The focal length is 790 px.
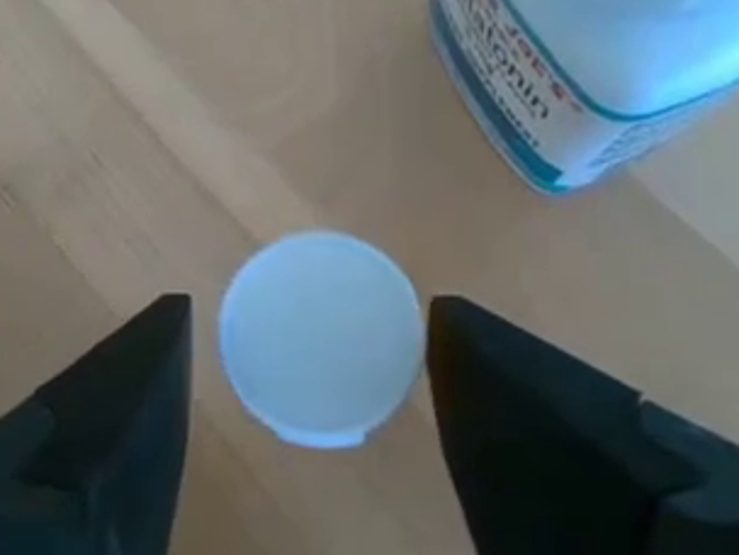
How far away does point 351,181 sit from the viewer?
0.164m

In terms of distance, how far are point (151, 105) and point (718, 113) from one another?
0.378 ft

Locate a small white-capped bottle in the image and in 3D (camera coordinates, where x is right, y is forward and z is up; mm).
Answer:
(317, 342), at (-7, 100, -8)

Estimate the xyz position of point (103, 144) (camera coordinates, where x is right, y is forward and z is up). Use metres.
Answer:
(-0.059, 0.167, 0.029)

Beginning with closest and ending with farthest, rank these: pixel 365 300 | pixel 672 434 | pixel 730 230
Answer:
pixel 672 434 → pixel 365 300 → pixel 730 230

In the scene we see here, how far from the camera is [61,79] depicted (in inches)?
6.66

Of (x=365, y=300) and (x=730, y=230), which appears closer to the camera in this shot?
(x=365, y=300)

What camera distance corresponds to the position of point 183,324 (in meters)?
0.098

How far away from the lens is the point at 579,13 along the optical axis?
0.098 m

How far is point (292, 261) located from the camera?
10.0cm

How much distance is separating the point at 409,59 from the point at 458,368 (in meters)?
0.088

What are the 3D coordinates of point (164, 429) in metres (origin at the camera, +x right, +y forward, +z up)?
(-0.022, 0.085, -0.017)

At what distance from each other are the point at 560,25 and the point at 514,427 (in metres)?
0.051

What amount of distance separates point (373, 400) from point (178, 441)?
2.4 centimetres

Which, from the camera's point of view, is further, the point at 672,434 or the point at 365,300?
the point at 365,300

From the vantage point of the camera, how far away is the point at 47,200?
0.166 metres

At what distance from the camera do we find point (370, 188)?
16.4 centimetres

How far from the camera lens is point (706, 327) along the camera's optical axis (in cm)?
15.9
